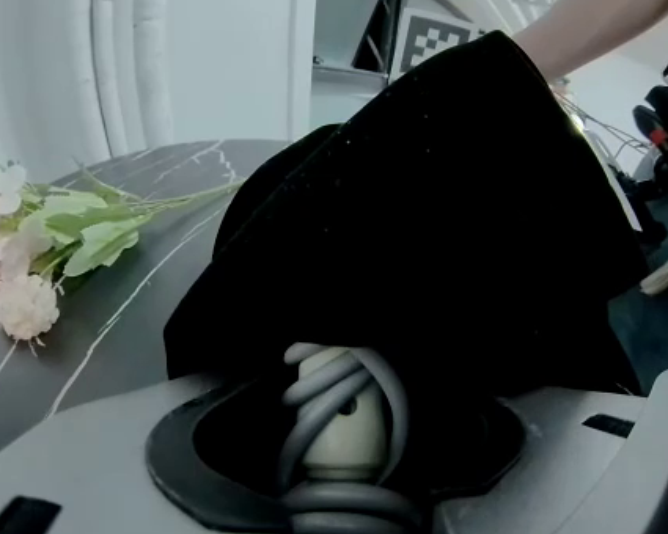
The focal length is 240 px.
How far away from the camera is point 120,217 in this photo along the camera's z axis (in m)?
0.148

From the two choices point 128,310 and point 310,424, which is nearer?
point 310,424

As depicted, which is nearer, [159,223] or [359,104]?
[159,223]

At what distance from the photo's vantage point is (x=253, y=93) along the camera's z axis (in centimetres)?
73.7

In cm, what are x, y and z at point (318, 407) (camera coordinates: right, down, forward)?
(-0.6, 5.5, 8.7)

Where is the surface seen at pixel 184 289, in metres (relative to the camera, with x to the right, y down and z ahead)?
(-0.101, 0.017, 0.146)

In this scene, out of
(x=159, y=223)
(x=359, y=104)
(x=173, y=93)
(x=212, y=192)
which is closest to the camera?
(x=159, y=223)

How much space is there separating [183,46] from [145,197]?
2.092 feet

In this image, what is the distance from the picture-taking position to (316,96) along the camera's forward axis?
123.0 cm

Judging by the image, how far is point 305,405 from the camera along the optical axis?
0.291ft

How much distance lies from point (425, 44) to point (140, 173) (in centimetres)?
39.8

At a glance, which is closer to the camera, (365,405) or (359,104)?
(365,405)

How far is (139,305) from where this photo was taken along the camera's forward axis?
0.427 feet

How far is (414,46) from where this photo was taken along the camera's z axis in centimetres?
14.2

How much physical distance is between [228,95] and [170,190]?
26.78 inches

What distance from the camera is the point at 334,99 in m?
1.317

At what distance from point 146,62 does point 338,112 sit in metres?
1.268

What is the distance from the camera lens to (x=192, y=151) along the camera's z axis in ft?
1.193

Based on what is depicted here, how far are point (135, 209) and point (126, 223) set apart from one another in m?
0.019

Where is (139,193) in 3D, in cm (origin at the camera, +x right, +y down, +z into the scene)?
(-24.1, -8.5, 23.5)

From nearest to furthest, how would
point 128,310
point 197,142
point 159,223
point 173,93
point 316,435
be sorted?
1. point 316,435
2. point 128,310
3. point 159,223
4. point 197,142
5. point 173,93

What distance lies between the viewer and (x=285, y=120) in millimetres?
920

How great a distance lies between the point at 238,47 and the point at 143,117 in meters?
0.423
